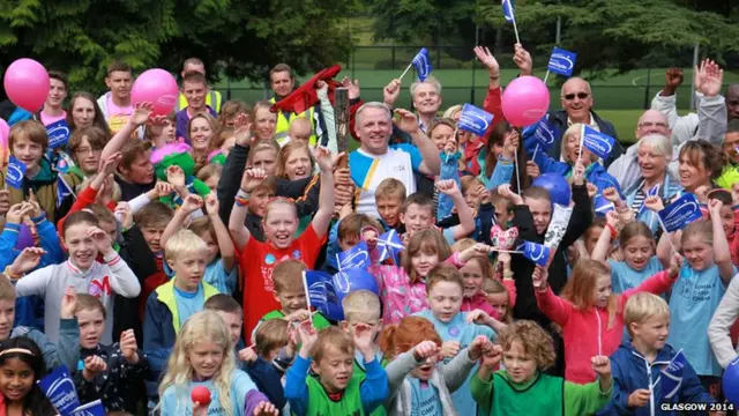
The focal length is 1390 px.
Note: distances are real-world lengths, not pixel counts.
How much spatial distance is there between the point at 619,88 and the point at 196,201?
34.8 m

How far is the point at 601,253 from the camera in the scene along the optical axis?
8789 mm

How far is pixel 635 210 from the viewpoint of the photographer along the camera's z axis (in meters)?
9.80

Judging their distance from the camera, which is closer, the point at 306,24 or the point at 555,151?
the point at 555,151

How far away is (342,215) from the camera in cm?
892

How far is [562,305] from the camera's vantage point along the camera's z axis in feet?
26.5

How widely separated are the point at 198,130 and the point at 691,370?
4.80 metres

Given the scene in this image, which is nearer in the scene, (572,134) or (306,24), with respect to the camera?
(572,134)

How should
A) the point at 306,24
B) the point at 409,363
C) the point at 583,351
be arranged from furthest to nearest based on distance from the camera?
the point at 306,24, the point at 583,351, the point at 409,363

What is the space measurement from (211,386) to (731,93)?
6675 millimetres

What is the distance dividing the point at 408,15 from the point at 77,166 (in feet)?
122

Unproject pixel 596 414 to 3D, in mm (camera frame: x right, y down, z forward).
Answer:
(1185, 1076, 7250)

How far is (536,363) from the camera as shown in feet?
23.5

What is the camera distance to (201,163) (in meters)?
10.5

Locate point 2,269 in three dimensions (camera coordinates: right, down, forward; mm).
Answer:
(-2117, 357, 8016)

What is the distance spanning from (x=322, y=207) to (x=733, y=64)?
28.9 m

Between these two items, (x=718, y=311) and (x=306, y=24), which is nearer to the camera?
(x=718, y=311)

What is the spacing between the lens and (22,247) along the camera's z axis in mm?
8242

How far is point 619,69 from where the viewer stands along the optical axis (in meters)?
23.1

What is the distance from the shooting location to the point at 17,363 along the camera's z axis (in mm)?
6781

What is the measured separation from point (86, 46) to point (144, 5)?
3.80 feet

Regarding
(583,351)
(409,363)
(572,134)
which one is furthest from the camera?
(572,134)

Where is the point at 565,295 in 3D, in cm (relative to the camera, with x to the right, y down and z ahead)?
(116, 52, 822)
